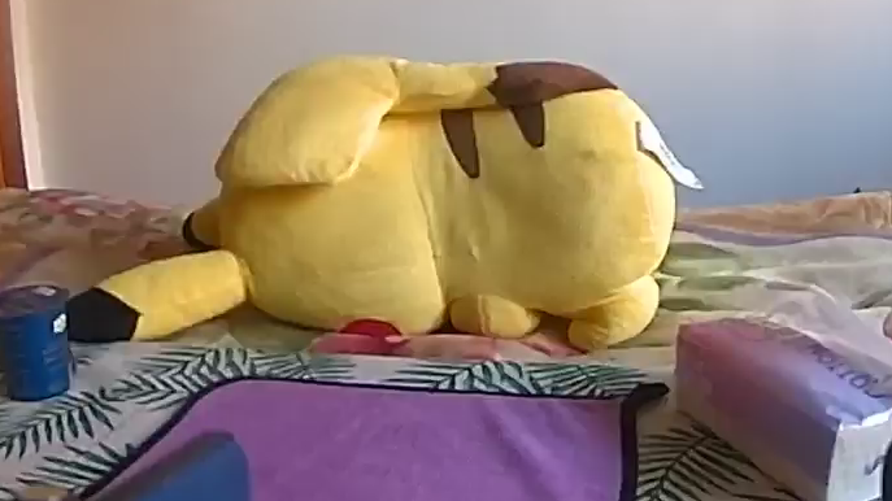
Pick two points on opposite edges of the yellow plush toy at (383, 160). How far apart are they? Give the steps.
Actual size: about 20.7 cm
Endpoints: (380, 319), (386, 58)
Size in pixels = sqrt((386 - 380)^2 + (319 - 58)^2) = 261 px
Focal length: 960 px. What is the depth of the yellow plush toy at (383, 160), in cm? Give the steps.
Depth = focal length * actual size / size in pixels = 960 * 20.7 / 261 = 76.1 cm
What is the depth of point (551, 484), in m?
0.480
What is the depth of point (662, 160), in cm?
74.6
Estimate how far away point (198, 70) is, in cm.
178.9
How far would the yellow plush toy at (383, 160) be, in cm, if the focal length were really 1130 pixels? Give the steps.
Depth = focal length * actual size / size in pixels = 1130 * 20.7 / 261 = 89.6 cm
